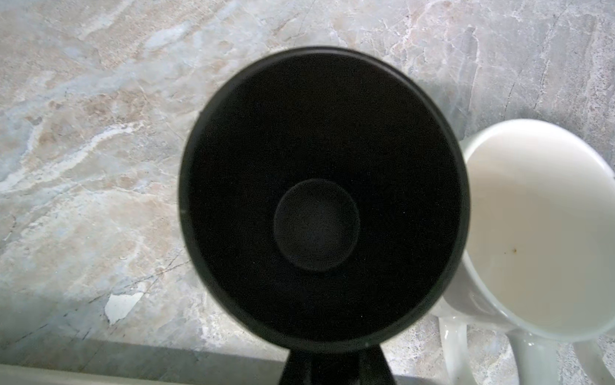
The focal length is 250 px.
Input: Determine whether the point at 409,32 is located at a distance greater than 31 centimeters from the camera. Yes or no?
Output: No.
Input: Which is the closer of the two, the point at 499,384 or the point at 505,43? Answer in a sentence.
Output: Comparing the point at 499,384 and the point at 505,43, the smaller distance from the camera belongs to the point at 499,384.
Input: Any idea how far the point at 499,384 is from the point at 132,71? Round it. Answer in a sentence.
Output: A string stretched from the point at 499,384 to the point at 132,71 would measure 34 centimeters.
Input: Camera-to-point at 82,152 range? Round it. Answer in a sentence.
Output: The photo places the point at 82,152 at a depth of 19 centimeters.
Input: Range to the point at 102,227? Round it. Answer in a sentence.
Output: The range from the camera to the point at 102,227 is 18 centimeters.
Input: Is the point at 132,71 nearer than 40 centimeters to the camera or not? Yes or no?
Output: Yes.
